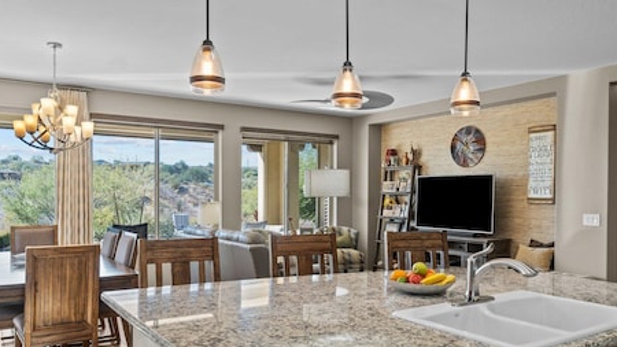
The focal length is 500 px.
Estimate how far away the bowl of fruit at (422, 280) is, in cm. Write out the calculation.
Opposite edges: (388, 275), (455, 281)
Real size ≈ 28.2 cm
Size in the image = √((455 − 388)² + (281 − 275)²) = 67 px
Depth = focal length × real size / size in the image = 500 × 28.2 / 67 = 210.4 cm
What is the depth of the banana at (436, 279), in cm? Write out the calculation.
Opposite edges: (421, 280), (455, 279)
Real size ≈ 13.9 cm
Size in the image = √((455 − 421)² + (280 − 279)²) = 34 px
Depth = focal length × real size / size in the image = 500 × 13.9 / 34 = 204.4 cm
